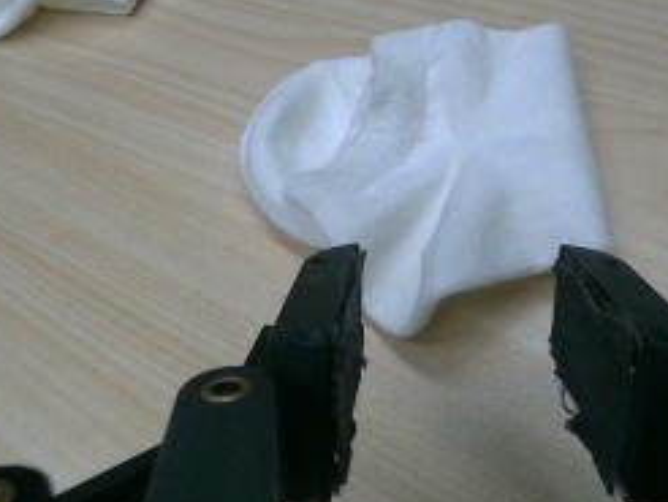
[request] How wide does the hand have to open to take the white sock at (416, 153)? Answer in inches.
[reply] I'd put it at 3.4 inches.
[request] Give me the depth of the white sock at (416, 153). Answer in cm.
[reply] Maybe 15.8 centimetres.
